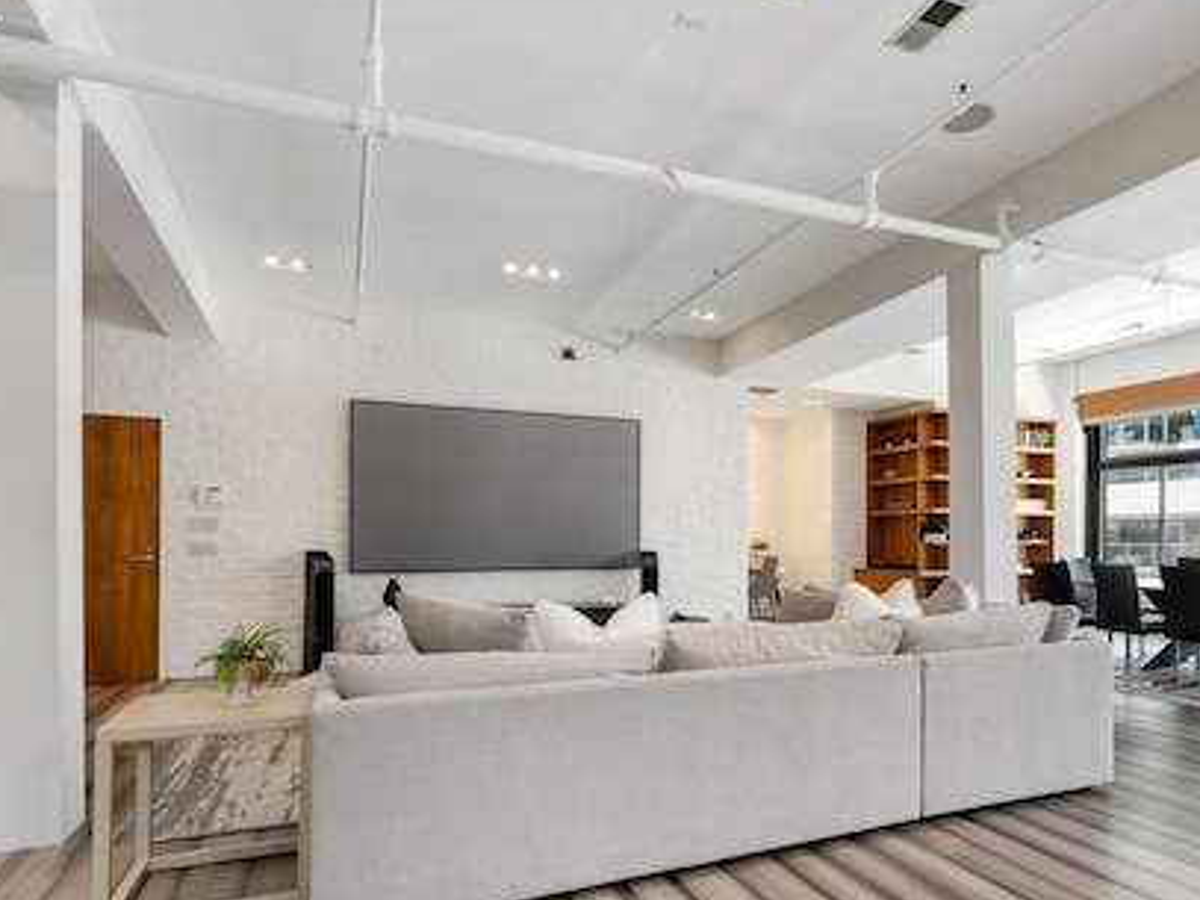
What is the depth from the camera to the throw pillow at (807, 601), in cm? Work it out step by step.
Edge pixels: (779, 604), (837, 601)
True span across the view ≈ 27.6 cm
Span in pixels = √((837 − 779)² + (604 − 601)²) = 58 px
Focal length ≈ 780 px
Depth = focal length × true span / span in pixels = 780 × 27.6 / 58 = 371.2 cm
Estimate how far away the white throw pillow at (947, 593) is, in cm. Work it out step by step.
Edge pixels: (921, 605), (979, 597)
True span across the view ≈ 28.4 cm
Span in pixels = √((979 − 921)² + (605 − 597)²) = 59 px
Depth = focal length × true span / span in pixels = 780 × 28.4 / 59 = 375.5 cm
